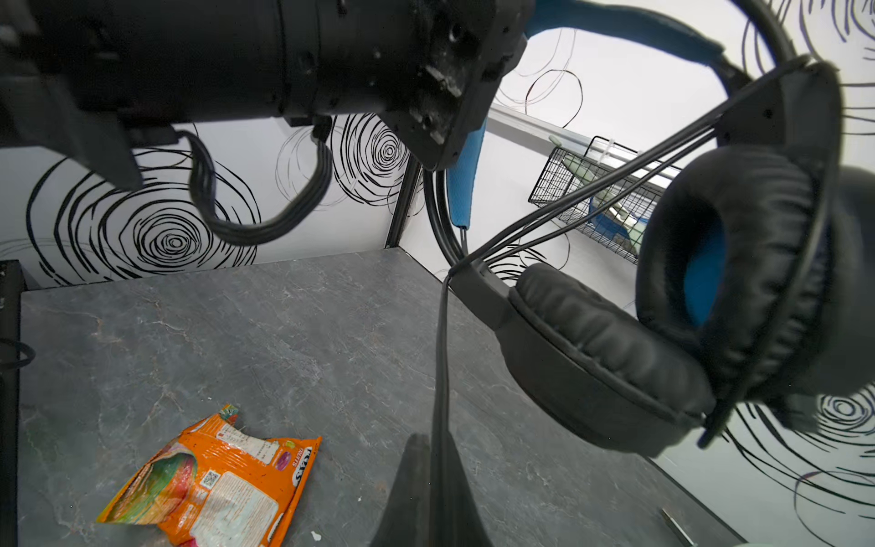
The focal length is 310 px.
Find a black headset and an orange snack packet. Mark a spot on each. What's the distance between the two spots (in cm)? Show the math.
Black headset: at (773, 343), depth ≈ 10.6 cm
Orange snack packet: at (217, 488), depth ≈ 27.8 cm
Offset in the image plane ≈ 35.1 cm
Depth offset = 27.8 - 10.6 = 17.2 cm
Total distance = √(offset in the image plane² + depth offset²) = √(35.1² + 17.2²) = 39.1 cm
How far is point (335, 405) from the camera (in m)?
0.44
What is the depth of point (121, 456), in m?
0.31
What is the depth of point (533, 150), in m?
0.68
